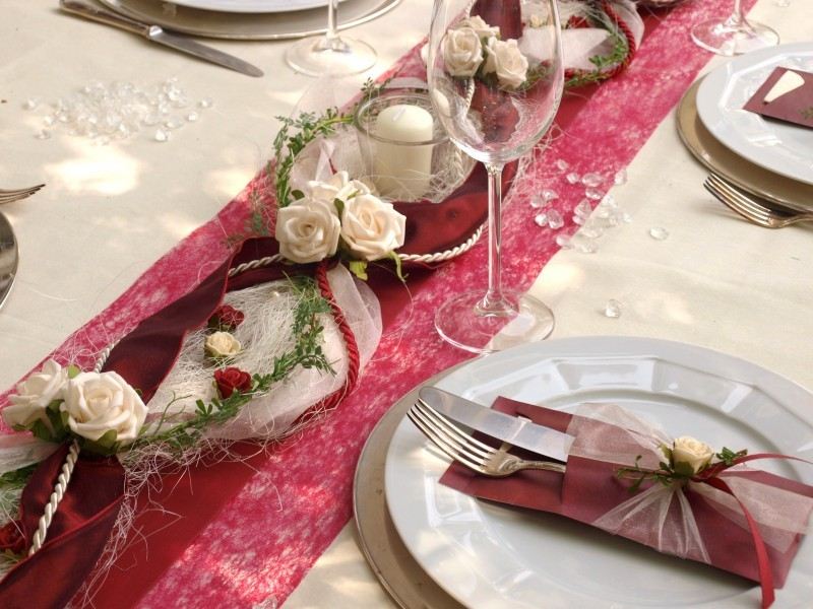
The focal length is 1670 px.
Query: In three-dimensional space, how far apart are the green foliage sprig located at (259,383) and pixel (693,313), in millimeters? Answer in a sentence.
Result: The distance is about 303mm.
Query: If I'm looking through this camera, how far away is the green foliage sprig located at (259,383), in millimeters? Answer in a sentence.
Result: The camera is 989mm from the green foliage sprig located at (259,383).
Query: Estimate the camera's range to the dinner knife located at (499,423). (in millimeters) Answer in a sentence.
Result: The dinner knife located at (499,423) sits about 939mm away.
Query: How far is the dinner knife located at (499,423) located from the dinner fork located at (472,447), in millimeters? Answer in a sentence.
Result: My estimate is 21mm.
